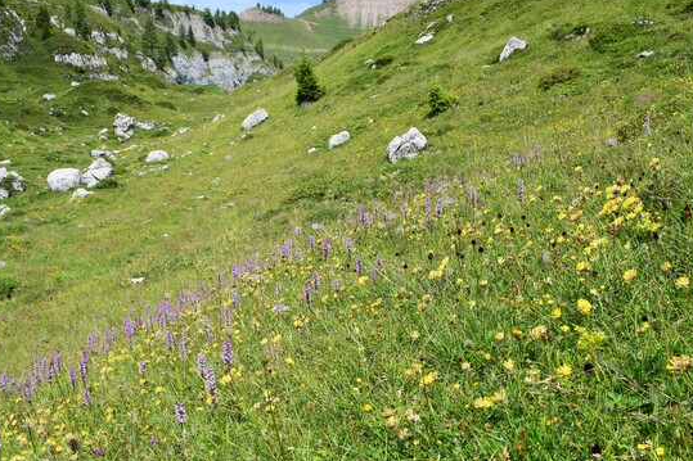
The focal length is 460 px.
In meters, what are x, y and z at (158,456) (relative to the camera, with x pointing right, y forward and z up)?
(-1.68, 3.99, -2.03)

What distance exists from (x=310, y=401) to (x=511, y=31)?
35.8 metres

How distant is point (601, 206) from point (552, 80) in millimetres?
17733

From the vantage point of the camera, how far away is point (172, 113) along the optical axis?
70807 mm

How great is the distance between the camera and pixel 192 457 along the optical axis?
3749 mm

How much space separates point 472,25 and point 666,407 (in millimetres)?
42472

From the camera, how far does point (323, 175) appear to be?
20.3m

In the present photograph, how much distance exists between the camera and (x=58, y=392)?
267 inches

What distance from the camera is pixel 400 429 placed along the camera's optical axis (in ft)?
9.75

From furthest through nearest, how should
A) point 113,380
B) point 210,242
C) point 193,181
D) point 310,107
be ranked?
point 310,107
point 193,181
point 210,242
point 113,380

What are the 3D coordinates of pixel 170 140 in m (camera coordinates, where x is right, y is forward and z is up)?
(-19.05, 49.84, 9.65)

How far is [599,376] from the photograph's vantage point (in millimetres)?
2776

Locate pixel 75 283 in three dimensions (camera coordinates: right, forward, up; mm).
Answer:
(-9418, 15754, -1847)

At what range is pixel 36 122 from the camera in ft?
178

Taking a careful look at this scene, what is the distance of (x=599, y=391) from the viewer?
263 centimetres

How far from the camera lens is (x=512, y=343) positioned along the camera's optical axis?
352cm

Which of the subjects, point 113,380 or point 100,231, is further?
point 100,231

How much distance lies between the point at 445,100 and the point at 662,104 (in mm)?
11062

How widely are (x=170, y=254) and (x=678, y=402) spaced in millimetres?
15540

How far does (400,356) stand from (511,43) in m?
28.4

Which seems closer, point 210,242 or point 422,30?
point 210,242

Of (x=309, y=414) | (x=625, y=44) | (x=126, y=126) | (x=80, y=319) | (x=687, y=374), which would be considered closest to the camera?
(x=687, y=374)

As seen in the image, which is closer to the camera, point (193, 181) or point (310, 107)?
point (193, 181)
